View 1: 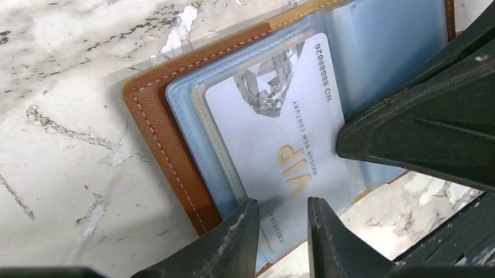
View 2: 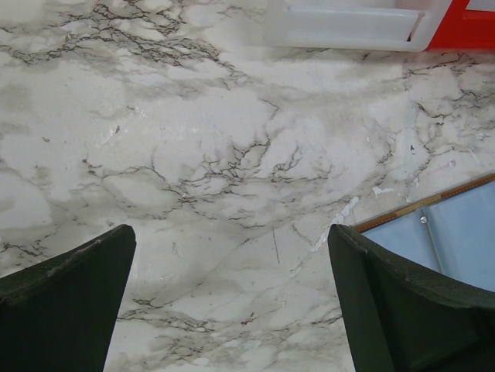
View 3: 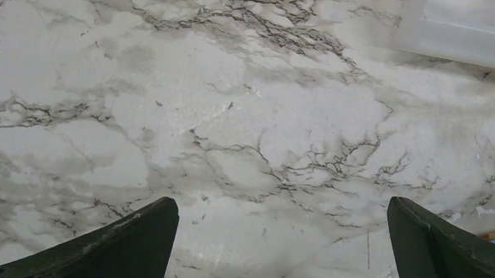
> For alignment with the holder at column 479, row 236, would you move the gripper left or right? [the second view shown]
Right
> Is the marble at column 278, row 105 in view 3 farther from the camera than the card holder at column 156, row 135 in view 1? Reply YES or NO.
YES
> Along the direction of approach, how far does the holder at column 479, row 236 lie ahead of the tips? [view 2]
2.7in
